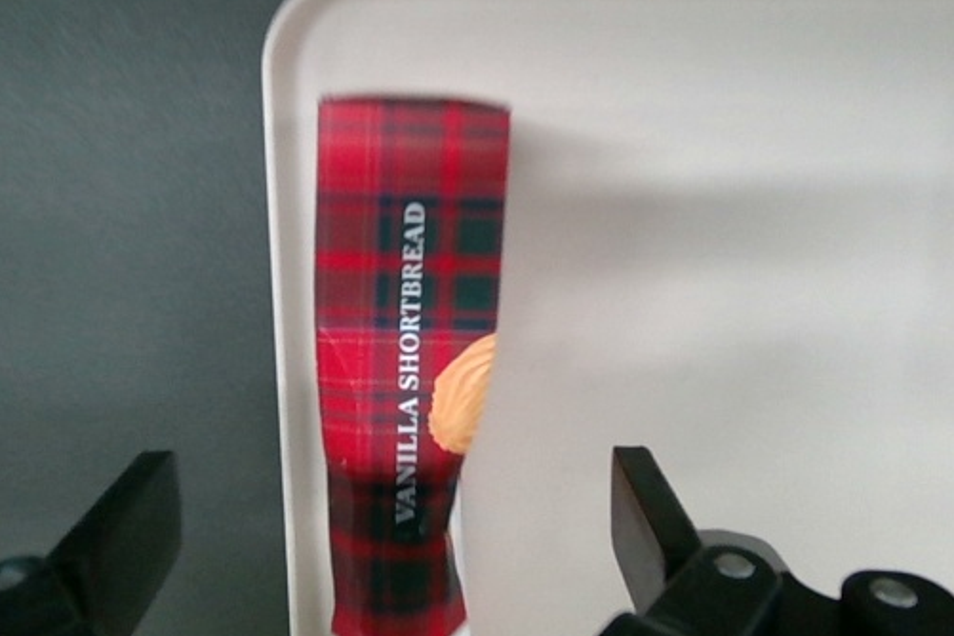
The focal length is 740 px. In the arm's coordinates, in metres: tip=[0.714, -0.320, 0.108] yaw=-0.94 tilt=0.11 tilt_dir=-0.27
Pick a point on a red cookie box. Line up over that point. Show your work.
Red cookie box: pixel (408, 339)
Going straight down, the gripper lands at: (390, 454)
Gap right in the picture: about 0.004 m
Gap up in the picture: about 0.028 m
Picture right, in the arm's axes = (cos(yaw), sin(yaw)) = (cos(-0.94), sin(-0.94)) = (0.590, -0.808)
Picture up, in the arm's axes = (-sin(yaw), cos(yaw)) = (0.808, 0.590)
Move = gap right * picture right + gap up * picture up = 0.004 * (0.590, -0.808) + 0.028 * (0.808, 0.590) = (0.025, 0.013) m
New position = tip + move = (0.714, -0.320) + (0.025, 0.013) = (0.739, -0.307) m
Length of the move = sqrt(0.025^2 + 0.013^2) = 0.028 m
Lined up to begin with (within 0.02 m)? 0.028 >= 0.02, so no
